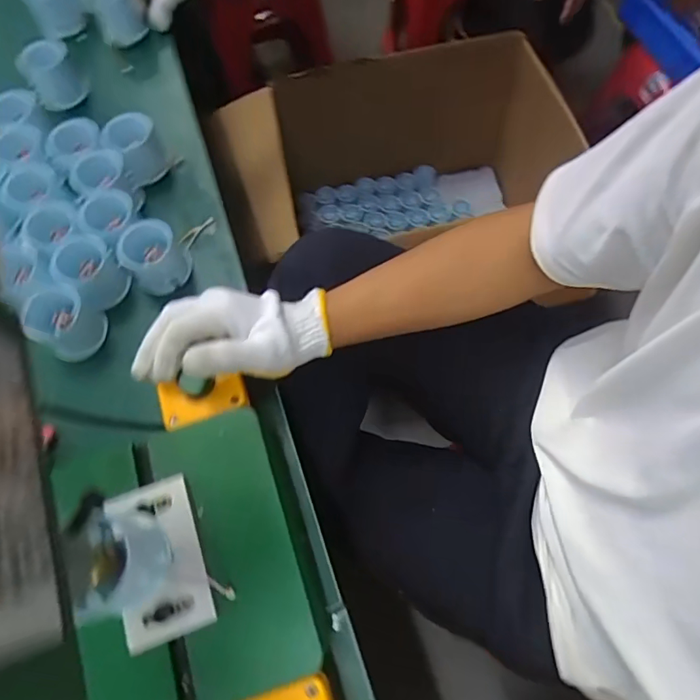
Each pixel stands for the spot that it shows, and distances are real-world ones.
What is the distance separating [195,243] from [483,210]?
3.386 feet

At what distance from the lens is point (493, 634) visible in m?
0.520

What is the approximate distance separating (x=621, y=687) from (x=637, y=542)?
0.193 meters

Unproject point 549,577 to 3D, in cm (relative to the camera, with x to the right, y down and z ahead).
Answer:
(19.1, 21.7, 46.4)

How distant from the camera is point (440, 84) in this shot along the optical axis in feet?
4.006

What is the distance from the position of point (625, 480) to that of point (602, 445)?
36 millimetres

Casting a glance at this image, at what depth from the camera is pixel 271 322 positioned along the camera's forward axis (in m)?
0.402

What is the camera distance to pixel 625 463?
1.191 ft

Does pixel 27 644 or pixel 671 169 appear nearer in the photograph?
pixel 27 644

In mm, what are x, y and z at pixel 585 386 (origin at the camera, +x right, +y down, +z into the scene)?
(240, 37, 494)

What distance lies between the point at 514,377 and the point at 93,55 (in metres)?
0.688

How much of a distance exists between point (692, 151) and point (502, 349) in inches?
11.80

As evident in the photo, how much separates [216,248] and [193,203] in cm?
6.4

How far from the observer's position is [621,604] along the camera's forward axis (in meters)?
0.374

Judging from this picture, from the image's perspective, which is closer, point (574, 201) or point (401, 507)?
point (574, 201)

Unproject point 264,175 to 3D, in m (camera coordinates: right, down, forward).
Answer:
(-0.176, -0.360, 1.001)

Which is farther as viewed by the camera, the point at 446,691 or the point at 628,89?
the point at 628,89

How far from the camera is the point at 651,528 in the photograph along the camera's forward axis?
1.105 ft

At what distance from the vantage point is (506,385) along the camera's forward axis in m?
0.552

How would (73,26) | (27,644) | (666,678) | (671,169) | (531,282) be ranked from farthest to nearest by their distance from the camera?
(73,26), (531,282), (666,678), (671,169), (27,644)

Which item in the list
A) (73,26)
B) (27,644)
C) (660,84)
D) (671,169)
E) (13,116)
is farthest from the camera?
(660,84)

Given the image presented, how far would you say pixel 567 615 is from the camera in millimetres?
454

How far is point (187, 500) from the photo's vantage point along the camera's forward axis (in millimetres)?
353
